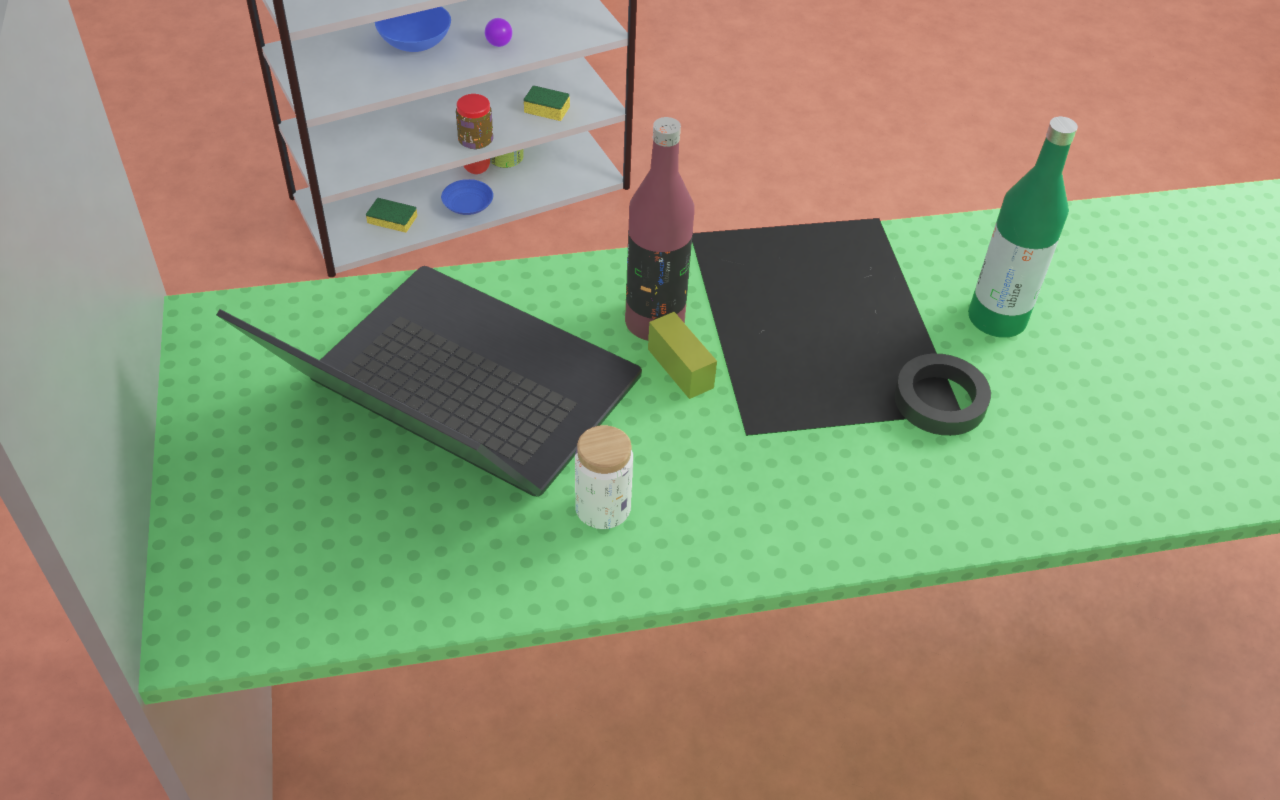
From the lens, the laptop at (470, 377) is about 1.54 metres away.
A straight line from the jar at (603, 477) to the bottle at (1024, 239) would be 0.58 metres long.
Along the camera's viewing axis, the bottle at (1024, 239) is 1.52 metres out.
